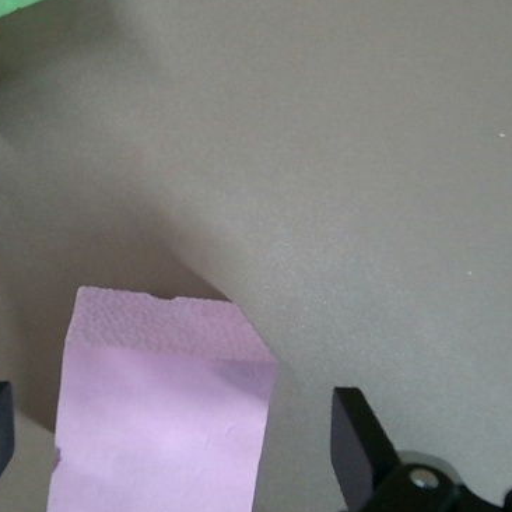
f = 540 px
Relative to the gripper, where exactly is the pale pink block: left/right, above/below, ahead/behind? Reply in plain English.
Answer:
0.0 inches left, 0.6 inches up and 0.6 inches back in the gripper frame.
